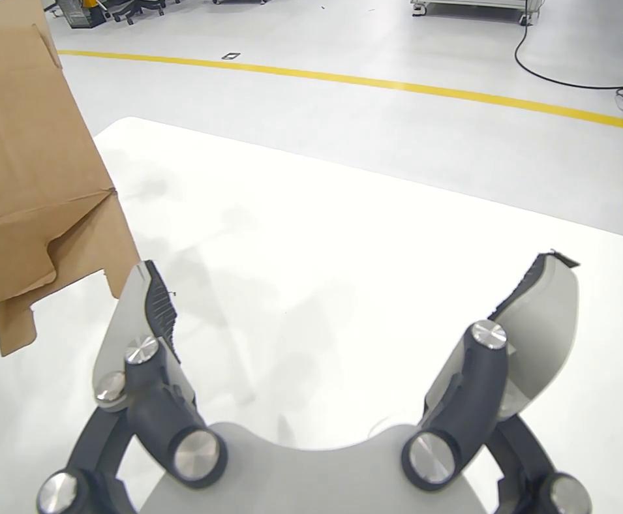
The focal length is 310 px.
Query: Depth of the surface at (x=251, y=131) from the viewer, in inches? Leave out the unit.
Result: 63.6
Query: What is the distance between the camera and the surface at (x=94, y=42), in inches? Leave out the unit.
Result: 109.0
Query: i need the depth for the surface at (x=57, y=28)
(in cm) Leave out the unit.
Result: 321.2
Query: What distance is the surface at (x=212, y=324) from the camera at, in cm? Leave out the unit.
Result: 34.6
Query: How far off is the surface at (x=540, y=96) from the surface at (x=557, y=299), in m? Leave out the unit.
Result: 2.095
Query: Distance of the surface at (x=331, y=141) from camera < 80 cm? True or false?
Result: False.
